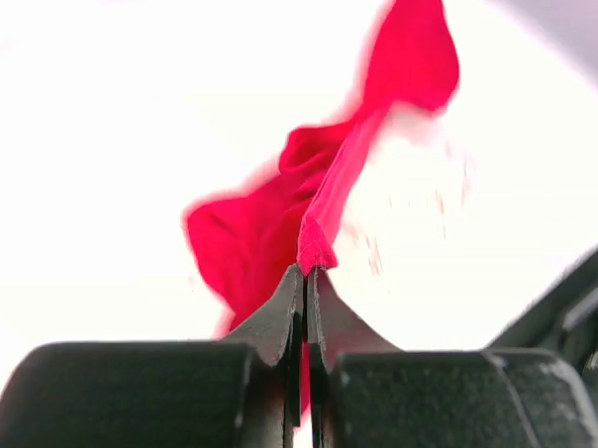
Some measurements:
<question>Can you tell how far the point at <216, 44> is from the camera, in centimetres? Roughly is fine.</question>
<answer>63 centimeters</answer>
<question>Can you tell how far the point at <482, 252> is from the camera, in centimetres? Roughly is fine.</question>
<answer>49 centimeters</answer>
<question>Can you tell how far the point at <359, 195> is from the camera, in centimetres? Roughly is fine.</question>
<answer>52 centimeters</answer>
<question>Can you tell how far the point at <86, 127> is from the camera, in centimetres? Roughly is fine.</question>
<answer>56 centimeters</answer>
